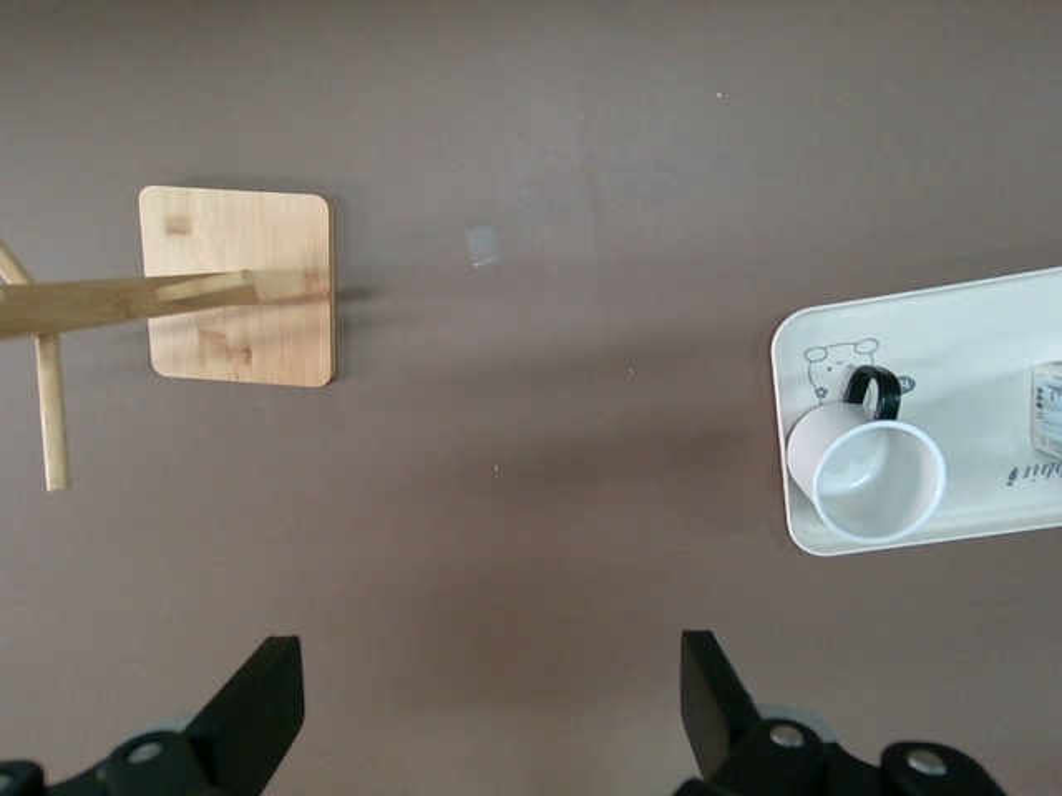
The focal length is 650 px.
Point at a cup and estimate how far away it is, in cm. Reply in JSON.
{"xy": [872, 471], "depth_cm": 54.7}
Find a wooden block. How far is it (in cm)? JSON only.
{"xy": [196, 231], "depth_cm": 53.5}
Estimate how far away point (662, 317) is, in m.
0.532
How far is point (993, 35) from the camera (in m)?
0.470
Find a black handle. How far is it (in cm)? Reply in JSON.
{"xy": [886, 410], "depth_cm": 47.6}
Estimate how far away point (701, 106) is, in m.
0.494
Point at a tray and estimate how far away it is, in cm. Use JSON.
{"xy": [964, 347], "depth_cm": 51.8}
